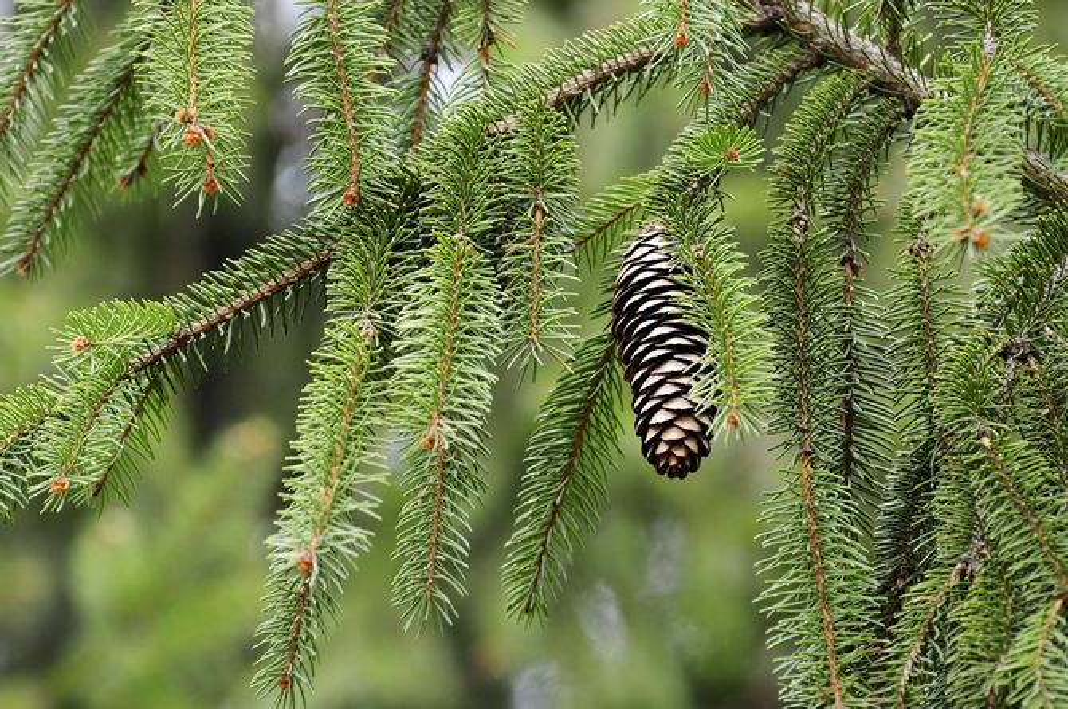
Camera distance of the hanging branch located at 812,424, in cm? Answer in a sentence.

The image puts the hanging branch located at 812,424 at a depth of 86.4 cm.

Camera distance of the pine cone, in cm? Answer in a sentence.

The image puts the pine cone at a depth of 83.1 cm.

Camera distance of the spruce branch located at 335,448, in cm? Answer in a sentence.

The image puts the spruce branch located at 335,448 at a depth of 77.7 cm.

